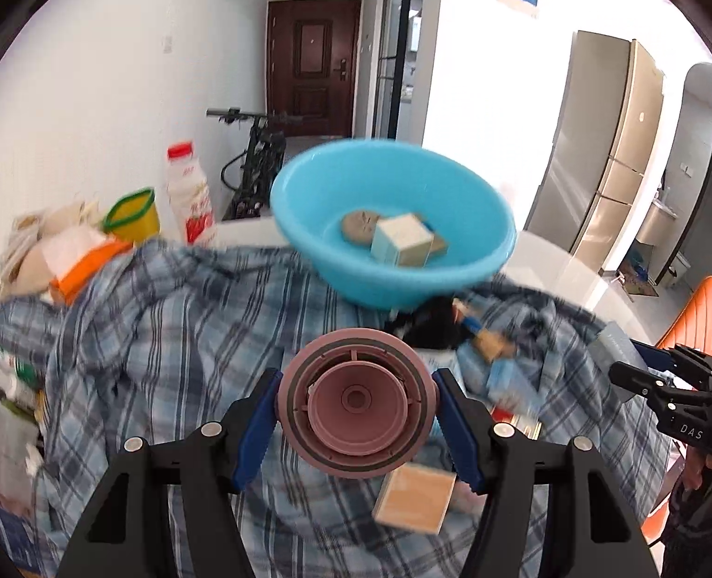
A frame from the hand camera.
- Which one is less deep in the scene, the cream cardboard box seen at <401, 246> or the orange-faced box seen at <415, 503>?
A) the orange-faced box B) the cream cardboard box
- A
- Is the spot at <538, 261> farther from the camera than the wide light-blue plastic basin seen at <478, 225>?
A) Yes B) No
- A
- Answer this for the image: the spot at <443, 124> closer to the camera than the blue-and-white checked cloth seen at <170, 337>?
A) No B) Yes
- A
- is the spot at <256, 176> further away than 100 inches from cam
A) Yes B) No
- B
